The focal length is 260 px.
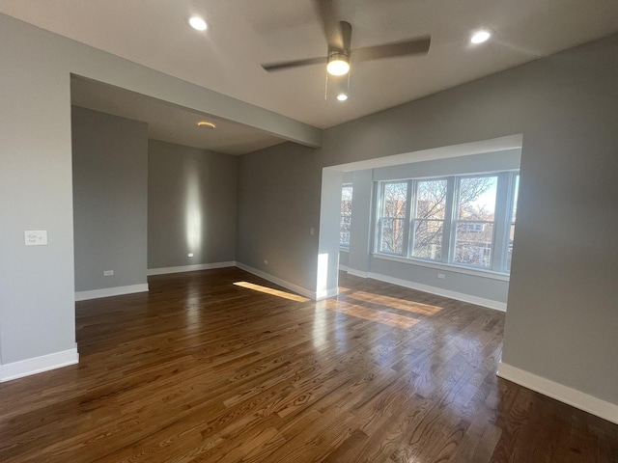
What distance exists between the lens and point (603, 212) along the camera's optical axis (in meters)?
2.00

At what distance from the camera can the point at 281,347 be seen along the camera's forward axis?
2.83m

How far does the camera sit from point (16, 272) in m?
2.13

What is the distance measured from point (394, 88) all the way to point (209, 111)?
6.87 feet

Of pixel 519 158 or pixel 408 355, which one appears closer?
pixel 408 355

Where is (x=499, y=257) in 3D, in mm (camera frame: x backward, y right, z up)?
(-4445, 3233, -434)

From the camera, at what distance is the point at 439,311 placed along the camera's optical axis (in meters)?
4.13

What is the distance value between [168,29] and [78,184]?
10.2 ft

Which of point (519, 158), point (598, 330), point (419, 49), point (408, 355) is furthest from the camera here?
point (519, 158)

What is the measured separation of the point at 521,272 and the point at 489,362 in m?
1.02

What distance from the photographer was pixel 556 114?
2.19 meters

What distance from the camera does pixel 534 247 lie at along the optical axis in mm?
2322

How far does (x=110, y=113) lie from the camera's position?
4.04 meters

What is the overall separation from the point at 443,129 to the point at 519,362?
7.85ft

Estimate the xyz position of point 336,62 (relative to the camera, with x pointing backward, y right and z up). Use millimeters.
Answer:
(-1762, 185, 1139)

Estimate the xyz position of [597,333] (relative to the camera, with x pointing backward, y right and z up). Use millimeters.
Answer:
(-2027, 2229, -788)

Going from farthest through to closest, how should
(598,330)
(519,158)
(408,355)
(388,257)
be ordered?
(388,257) → (519,158) → (408,355) → (598,330)

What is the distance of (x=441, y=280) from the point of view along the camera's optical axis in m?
5.04

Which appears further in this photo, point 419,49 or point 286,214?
point 286,214

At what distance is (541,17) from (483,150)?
1466mm

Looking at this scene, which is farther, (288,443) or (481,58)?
(481,58)

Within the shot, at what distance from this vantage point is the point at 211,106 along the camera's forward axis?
9.99 ft

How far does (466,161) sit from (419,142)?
7.33 ft
